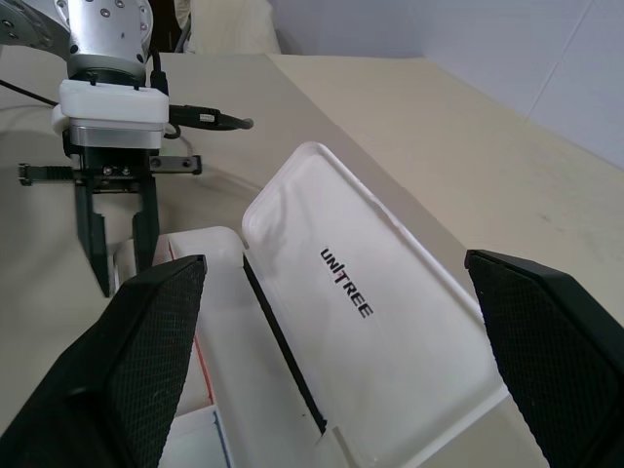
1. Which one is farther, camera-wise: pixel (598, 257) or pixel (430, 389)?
pixel (598, 257)
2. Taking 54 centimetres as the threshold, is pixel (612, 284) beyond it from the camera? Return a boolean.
false
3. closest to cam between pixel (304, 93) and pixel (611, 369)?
pixel (611, 369)
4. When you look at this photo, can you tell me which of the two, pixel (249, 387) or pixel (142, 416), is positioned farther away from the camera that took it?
pixel (249, 387)
